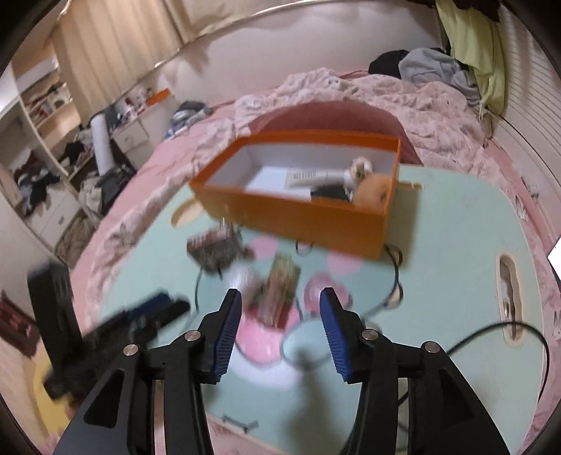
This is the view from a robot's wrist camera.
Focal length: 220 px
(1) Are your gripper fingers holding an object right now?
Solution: No, there is nothing held between my gripper fingers.
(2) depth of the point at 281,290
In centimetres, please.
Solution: 18.2 cm
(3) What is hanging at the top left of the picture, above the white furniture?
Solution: A beige curtain.
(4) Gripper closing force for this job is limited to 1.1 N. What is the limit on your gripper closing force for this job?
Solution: The gripper closing force is limited to 1.1 N.
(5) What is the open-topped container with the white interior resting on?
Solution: A pale green patterned mat.
